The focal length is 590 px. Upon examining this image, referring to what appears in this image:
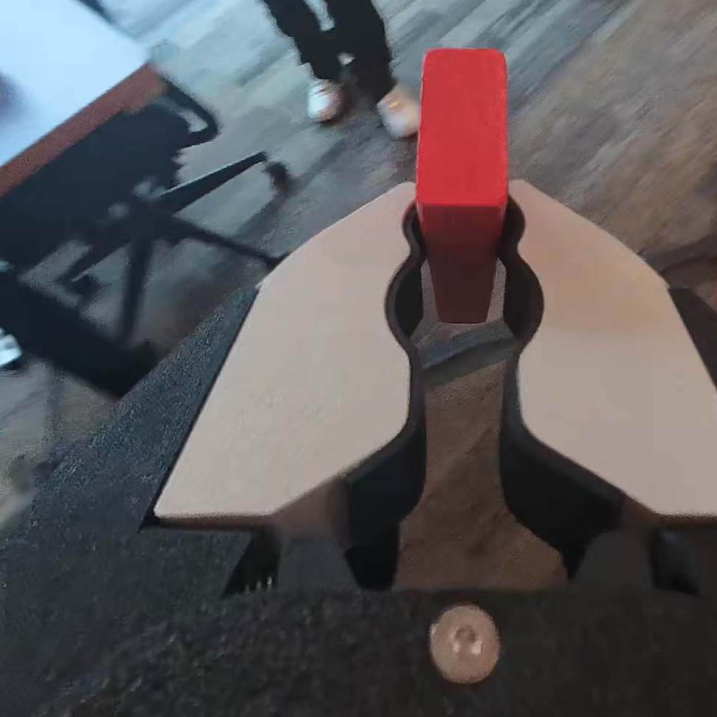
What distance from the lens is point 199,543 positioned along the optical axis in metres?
0.071

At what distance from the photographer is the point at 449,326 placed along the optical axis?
1.311 m

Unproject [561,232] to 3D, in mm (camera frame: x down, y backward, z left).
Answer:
(-23, -101, -37)

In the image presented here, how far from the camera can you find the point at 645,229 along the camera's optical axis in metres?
1.196

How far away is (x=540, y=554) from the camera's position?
1.062 m

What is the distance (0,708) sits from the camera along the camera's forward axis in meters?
0.063

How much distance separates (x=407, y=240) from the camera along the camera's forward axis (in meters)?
0.105

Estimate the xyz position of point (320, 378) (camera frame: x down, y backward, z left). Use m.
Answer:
(0.001, -0.084, 0.004)

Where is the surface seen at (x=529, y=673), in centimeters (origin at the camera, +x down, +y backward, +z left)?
(2.4, -5.3, -1.5)

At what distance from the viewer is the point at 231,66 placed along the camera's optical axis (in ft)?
7.030

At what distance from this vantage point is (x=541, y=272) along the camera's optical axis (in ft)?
0.308

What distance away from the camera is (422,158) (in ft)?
0.286
